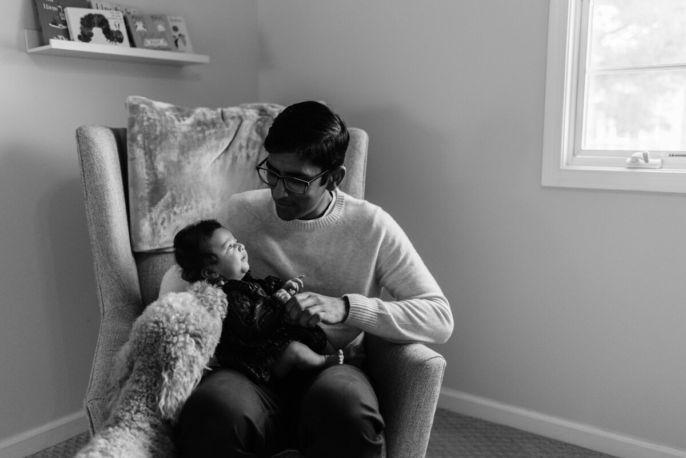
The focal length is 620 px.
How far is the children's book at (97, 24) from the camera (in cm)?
193.9
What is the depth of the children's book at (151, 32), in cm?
210.9
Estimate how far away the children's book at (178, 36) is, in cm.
222.3
